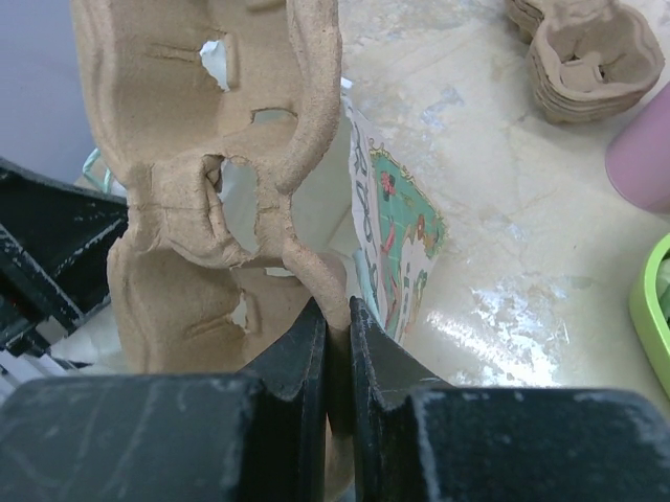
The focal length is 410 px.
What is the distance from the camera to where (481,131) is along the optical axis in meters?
0.46

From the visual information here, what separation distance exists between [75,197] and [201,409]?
0.20 meters

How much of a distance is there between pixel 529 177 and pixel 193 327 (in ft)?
1.28

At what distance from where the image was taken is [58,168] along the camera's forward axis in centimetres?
50.9

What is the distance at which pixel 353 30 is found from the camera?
512mm

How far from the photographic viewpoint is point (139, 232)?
0.443ft

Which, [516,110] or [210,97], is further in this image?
[516,110]

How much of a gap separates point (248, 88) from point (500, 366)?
0.35m

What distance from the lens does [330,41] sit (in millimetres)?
99

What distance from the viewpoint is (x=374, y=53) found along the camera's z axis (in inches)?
19.69

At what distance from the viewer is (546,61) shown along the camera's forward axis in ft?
1.26

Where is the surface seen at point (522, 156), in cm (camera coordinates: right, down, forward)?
(19.5, -11.0, 44.4)

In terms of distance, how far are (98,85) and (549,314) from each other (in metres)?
0.41

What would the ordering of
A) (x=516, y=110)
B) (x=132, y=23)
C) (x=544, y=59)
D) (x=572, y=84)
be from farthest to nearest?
(x=516, y=110)
(x=572, y=84)
(x=544, y=59)
(x=132, y=23)

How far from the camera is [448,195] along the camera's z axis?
0.44m

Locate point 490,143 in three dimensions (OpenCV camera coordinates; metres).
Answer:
(0.162, -0.125, 0.452)

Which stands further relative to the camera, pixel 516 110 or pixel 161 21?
pixel 516 110

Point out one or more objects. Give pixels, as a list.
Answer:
- brown cardboard cup carrier (209, 136)
